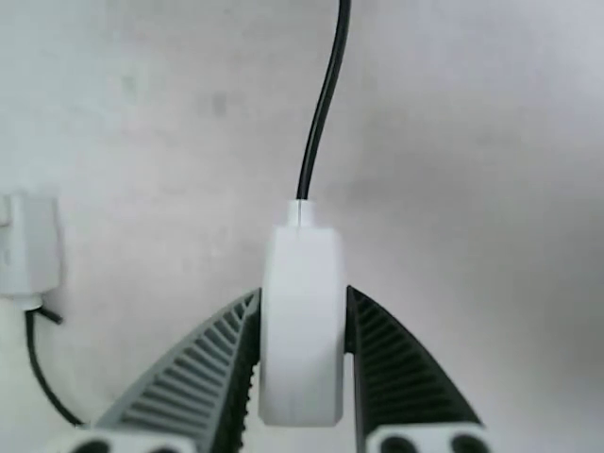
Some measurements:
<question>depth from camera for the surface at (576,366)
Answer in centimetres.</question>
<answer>16.0cm</answer>
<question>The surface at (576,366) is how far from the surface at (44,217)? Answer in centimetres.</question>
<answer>22.5cm</answer>
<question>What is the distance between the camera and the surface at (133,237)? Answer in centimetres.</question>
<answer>19.2cm</answer>
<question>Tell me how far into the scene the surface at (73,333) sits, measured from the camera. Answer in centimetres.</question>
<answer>20.4cm</answer>
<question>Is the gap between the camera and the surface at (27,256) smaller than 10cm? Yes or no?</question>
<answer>no</answer>
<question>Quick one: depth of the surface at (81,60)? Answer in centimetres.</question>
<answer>18.7cm</answer>
